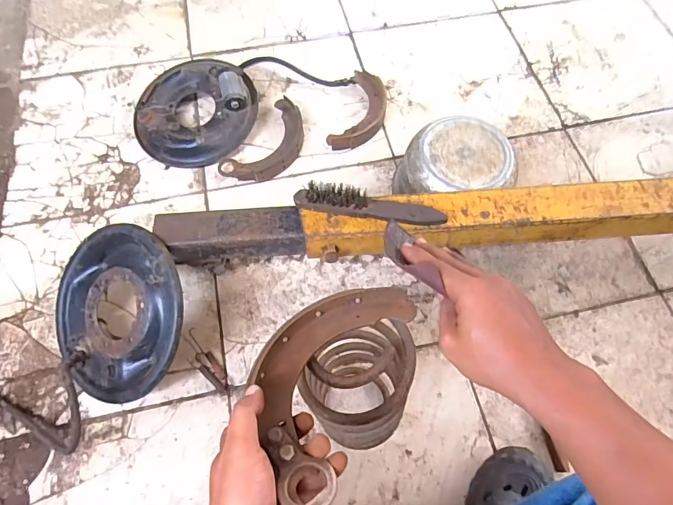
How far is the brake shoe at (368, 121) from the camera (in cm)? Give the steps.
Edge pixels: (371, 73), (338, 151)
Real span parallel to the image plane ≈ 18.8 cm
Apparent span = √((371 − 338)² + (151 − 73)²) = 85 px
Focal length ≈ 430 px
Depth = focal length × real span ÷ apparent span = 430 × 18.8 ÷ 85 = 95.1 cm
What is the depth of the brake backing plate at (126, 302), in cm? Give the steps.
Edge pixels: (118, 223), (118, 404)
Real span parallel to the image plane ≈ 28.4 cm
Apparent span = 404 − 223 = 181 px
Depth = focal length × real span ÷ apparent span = 430 × 28.4 ÷ 181 = 67.5 cm
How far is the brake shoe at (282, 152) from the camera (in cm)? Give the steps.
Edge pixels: (293, 103), (224, 176)
Real span parallel to the image plane ≈ 21.7 cm
Apparent span = √((293 − 224)² + (176 − 103)²) = 100 px
Depth = focal length × real span ÷ apparent span = 430 × 21.7 ÷ 100 = 93.3 cm
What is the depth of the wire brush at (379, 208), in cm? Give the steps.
Edge pixels: (293, 196), (446, 215)
Real span parallel to the image plane ≈ 23.7 cm
Apparent span = √((446 − 293)² + (215 − 196)²) = 154 px
Depth = focal length × real span ÷ apparent span = 430 × 23.7 ÷ 154 = 66.2 cm
